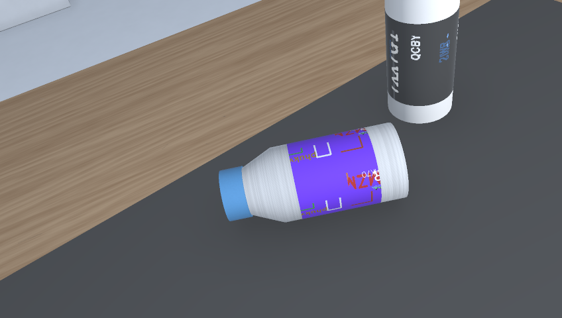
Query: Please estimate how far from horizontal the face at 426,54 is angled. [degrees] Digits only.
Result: 90
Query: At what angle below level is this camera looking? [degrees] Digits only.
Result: 43
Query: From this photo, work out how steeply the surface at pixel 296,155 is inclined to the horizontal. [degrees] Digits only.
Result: 6
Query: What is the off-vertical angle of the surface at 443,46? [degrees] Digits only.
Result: 0
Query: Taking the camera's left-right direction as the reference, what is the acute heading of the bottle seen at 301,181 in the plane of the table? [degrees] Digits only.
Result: 7
